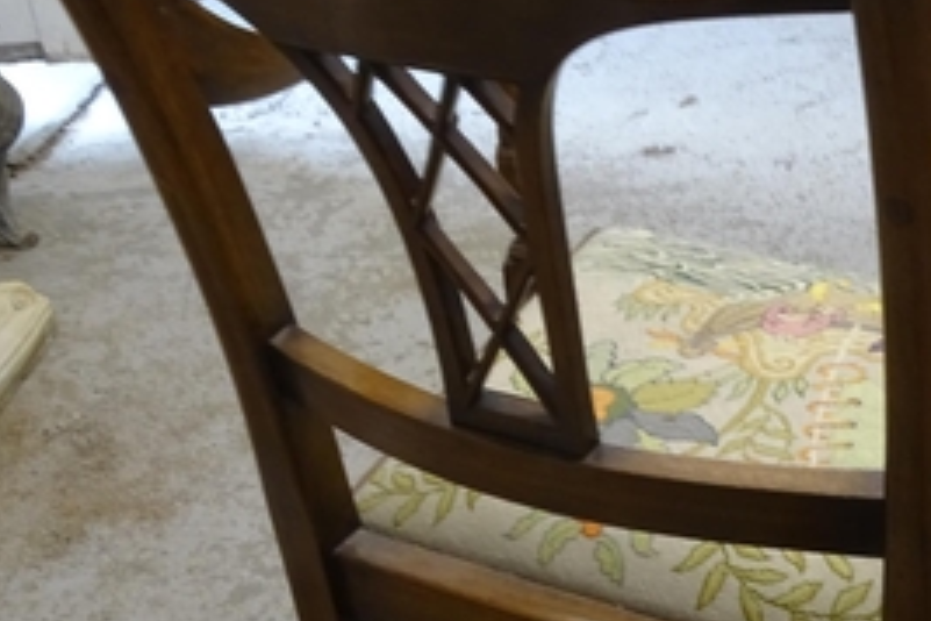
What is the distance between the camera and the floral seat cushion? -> 5.3 ft
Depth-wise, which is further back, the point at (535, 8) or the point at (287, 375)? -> the point at (287, 375)
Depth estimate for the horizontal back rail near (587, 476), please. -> 4.6 ft
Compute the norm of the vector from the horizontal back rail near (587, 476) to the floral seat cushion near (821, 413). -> 0.9 ft
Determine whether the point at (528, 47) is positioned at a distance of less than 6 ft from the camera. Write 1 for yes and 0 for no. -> 1
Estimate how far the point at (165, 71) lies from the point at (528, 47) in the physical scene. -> 0.9 ft
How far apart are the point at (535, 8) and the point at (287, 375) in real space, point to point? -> 1.3 ft
